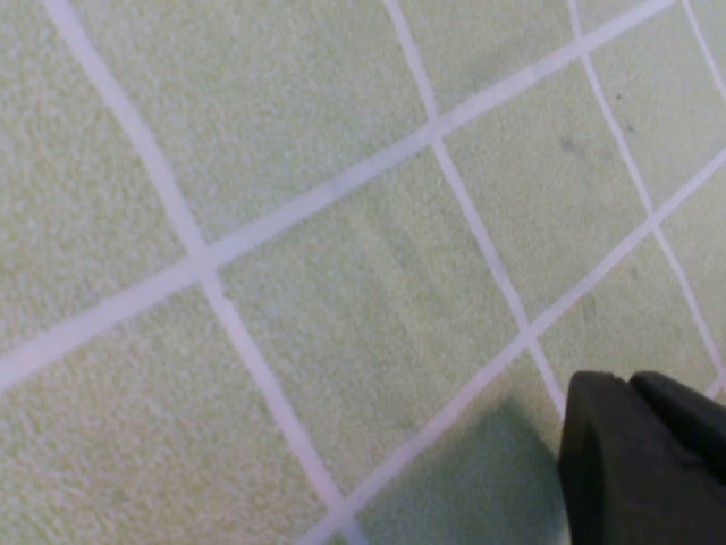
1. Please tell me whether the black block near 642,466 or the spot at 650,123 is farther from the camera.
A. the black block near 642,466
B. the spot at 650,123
B.
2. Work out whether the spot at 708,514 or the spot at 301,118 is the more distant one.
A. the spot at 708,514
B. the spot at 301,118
B.
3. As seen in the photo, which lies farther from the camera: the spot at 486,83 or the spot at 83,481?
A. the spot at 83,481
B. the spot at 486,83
B.
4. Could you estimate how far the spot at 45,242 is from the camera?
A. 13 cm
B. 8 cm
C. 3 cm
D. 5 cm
B.
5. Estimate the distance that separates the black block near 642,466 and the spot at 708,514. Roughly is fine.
1 cm
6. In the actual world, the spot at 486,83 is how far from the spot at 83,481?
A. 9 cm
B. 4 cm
A.
